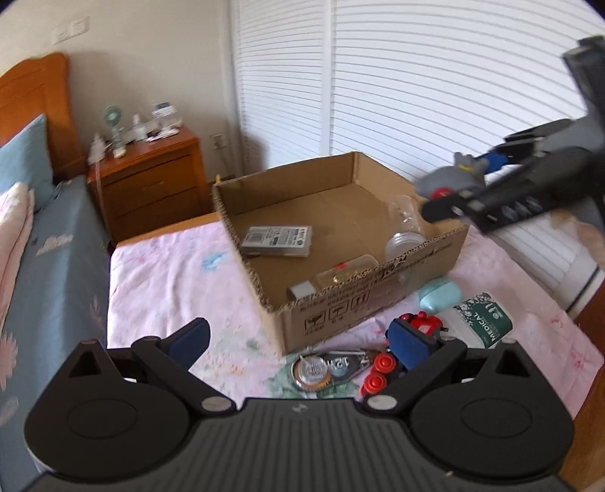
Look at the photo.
Question: How far does the green-white pack at pixel (x=482, y=322) lie from the point of view of this shot? Measure in cm.
Answer: Its depth is about 22.6 cm.

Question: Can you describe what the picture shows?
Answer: A gripper faces an open cardboard box and several small items on a cloth-covered table in a bedroom, with another gripper holding a grey item at the right.

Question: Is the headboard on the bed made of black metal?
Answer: No, the headboard is brown wood.

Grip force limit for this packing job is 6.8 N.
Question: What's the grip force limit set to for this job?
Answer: The grip force limit is 6.8 N.

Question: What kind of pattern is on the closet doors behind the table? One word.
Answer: Slatted

